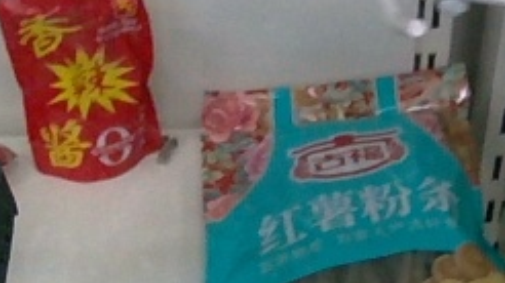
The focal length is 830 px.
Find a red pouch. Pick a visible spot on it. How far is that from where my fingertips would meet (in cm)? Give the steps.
Where the fingertips would meet: at (342, 204), depth ≈ 10.0 cm
Red pouch: at (76, 37), depth ≈ 54.9 cm
Ahead = object depth - fingertip depth = 54.9 - 10.0 = 44.9 cm
Right of the fingertips ≈ -13.7 cm
Down from the fingertips ≈ -1.0 cm
Total distance = √(ahead² + right² + down²) = √(44.9² + (-13.7)² + (-1.0)²) = 47.0 cm
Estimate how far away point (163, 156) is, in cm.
61.2
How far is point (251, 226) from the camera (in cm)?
51.8
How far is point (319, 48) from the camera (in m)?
0.618
